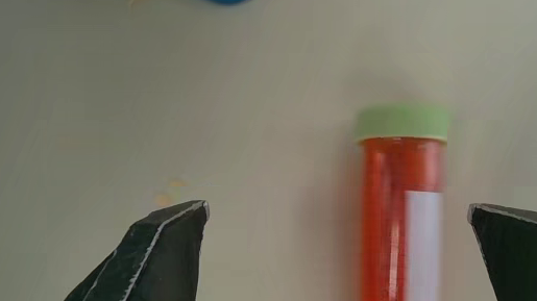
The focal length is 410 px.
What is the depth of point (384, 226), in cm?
15.3
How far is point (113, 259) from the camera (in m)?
0.067
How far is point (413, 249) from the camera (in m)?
0.150
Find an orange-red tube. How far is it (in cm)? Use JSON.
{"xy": [401, 262], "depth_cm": 15.0}
